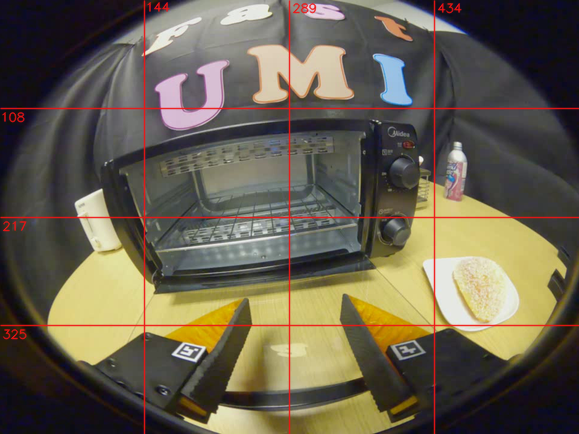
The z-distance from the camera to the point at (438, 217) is 34cm.
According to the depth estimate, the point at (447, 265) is 19cm from the camera.
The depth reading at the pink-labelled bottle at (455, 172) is 39cm.
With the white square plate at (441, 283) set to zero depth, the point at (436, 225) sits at 15cm.
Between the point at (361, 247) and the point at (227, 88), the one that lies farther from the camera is the point at (227, 88).
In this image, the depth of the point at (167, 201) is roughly 24cm.
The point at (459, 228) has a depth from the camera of 28cm.
